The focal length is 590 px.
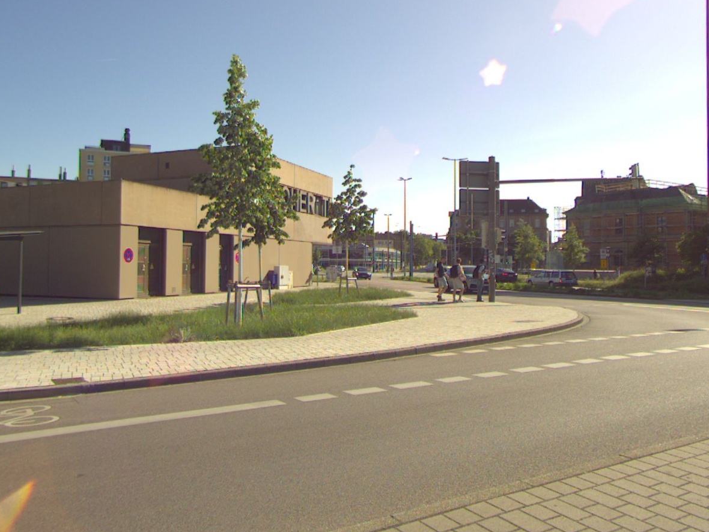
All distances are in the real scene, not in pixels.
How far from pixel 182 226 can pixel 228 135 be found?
1437cm

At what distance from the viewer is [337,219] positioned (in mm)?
26728

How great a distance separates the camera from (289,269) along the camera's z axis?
119 feet

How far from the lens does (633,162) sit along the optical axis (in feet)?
97.3

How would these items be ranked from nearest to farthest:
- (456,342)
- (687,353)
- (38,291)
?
(687,353), (456,342), (38,291)

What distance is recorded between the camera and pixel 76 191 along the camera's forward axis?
75.8 feet

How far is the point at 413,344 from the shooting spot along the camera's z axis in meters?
10.4

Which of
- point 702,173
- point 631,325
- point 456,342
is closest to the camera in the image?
point 456,342

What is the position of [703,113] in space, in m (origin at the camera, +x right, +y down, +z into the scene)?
(43.30, -18.36, 77.02)

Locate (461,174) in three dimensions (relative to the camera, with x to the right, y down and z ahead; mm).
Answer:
(4725, -3929, 26816)

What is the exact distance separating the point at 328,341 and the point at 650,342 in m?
5.78

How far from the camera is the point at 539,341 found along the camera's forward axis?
11.0 metres

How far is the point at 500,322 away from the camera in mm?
14031

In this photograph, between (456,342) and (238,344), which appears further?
(456,342)

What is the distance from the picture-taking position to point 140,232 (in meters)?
24.2

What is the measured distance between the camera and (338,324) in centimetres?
1385

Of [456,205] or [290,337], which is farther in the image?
[456,205]

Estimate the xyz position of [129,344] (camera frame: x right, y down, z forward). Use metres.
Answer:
(-4.06, 1.35, 10.42)

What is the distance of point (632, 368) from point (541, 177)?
2050 centimetres

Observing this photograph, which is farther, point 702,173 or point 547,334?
point 702,173

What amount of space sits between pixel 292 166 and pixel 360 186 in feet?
37.9

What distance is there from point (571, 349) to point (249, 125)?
8591 mm

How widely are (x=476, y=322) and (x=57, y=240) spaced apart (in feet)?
59.0
